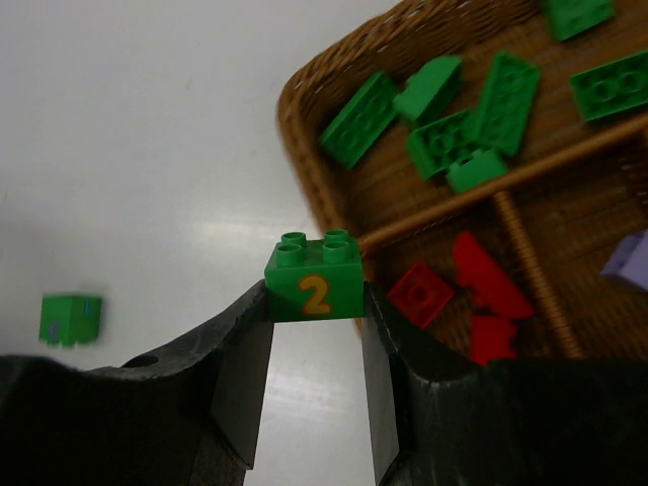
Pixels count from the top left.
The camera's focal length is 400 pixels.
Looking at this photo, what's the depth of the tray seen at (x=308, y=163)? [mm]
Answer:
About 253 mm.
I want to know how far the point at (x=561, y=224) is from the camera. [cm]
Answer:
About 26.4 cm.
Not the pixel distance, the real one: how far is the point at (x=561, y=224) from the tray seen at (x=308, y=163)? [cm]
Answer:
About 17.3 cm.
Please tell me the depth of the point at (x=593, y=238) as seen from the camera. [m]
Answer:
About 0.259 m.
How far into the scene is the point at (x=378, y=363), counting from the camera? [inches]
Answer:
About 4.1 in.
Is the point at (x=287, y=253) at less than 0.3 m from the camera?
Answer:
Yes.
